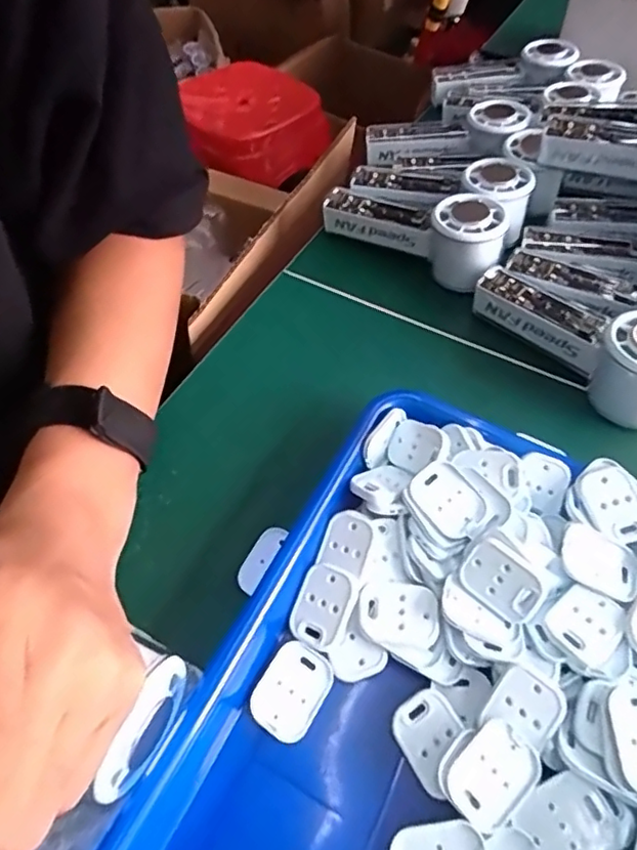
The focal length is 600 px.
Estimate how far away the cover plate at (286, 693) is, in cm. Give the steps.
Edges: (321, 655), (271, 737)
Physical span ≈ 4.7 cm
Span in the image = √((321 - 271)² + (737 - 655)²) = 96 px
Depth = focal length · physical span / span in the image = 600 · 4.7 / 96 = 29.4 cm
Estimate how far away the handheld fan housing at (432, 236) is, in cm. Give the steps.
Edges: (323, 226), (505, 235)
Physical span ≈ 15.2 cm
Span in the image = √((505 - 323)² + (235 - 226)²) = 182 px
Depth = focal length · physical span / span in the image = 600 · 15.2 / 182 = 50.1 cm
